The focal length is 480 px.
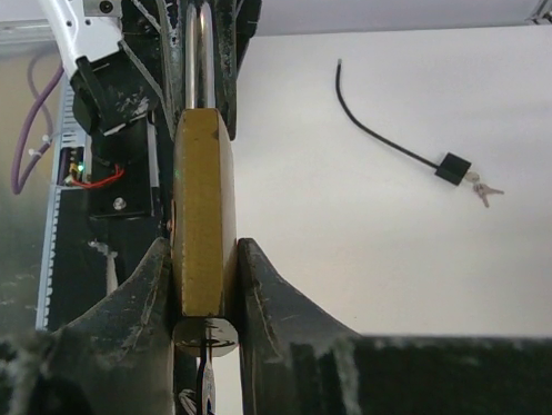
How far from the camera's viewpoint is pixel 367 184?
60.4cm

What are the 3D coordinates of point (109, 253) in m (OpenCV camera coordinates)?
(-0.178, 0.049, 0.496)

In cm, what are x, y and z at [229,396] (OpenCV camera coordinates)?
(-4.3, 17.0, 43.5)

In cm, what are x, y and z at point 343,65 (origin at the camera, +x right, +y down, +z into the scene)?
(10.1, -21.7, 73.9)

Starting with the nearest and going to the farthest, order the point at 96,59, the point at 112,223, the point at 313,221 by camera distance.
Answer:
the point at 96,59
the point at 112,223
the point at 313,221

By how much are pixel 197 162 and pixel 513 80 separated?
0.77 m

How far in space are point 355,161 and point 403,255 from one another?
0.14 m

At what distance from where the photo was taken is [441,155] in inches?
25.54

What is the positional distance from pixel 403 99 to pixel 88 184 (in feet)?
1.49

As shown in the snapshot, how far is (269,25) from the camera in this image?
833 mm

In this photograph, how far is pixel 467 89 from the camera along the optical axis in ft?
2.42

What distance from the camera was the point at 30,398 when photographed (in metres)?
0.03

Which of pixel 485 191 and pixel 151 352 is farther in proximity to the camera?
pixel 485 191

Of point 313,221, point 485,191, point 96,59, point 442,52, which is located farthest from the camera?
point 442,52

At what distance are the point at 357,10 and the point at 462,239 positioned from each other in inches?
18.65

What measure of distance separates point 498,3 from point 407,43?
0.818 ft

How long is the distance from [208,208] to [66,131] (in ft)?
1.83

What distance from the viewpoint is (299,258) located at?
531 millimetres

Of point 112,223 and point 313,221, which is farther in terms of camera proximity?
point 313,221

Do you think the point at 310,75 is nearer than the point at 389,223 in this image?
No

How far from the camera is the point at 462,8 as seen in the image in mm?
895

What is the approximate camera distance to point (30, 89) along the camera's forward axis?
0.63 m

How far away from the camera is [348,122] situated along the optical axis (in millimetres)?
665
